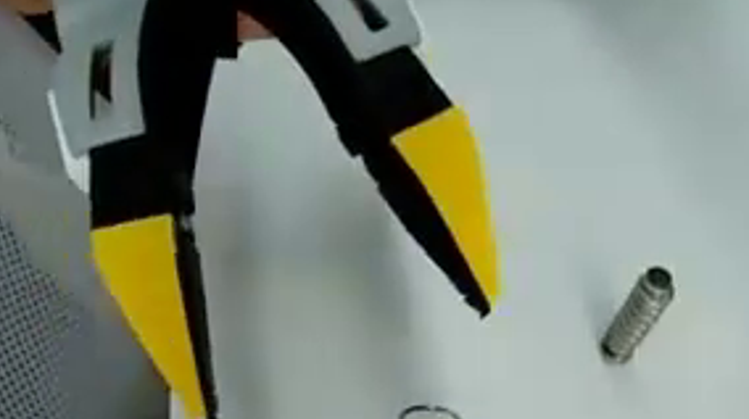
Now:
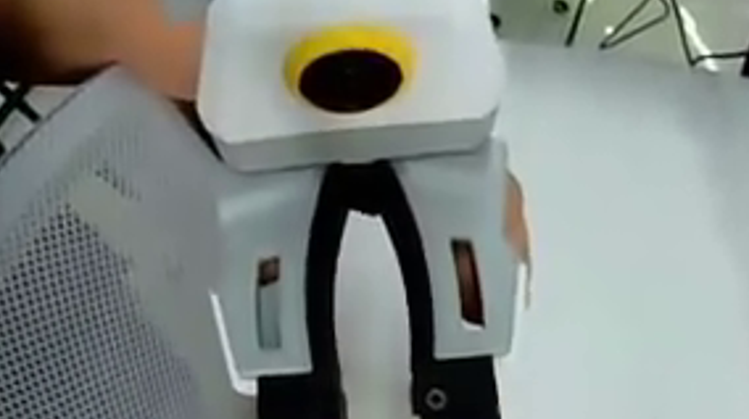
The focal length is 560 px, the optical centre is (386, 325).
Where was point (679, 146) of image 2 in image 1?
[559, 13]
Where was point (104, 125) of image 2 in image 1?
out of view
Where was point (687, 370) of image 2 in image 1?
[607, 202]
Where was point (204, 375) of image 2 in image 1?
[88, 293]
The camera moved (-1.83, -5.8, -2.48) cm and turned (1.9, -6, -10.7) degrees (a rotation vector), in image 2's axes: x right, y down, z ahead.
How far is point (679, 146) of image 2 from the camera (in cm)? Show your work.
In image 1: (559, 13)
Lens distortion: too large to triangulate
Depth: about 39.9 cm
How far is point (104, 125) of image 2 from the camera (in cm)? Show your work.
In image 1: out of view, so can't triangulate
Depth: about 21.2 cm
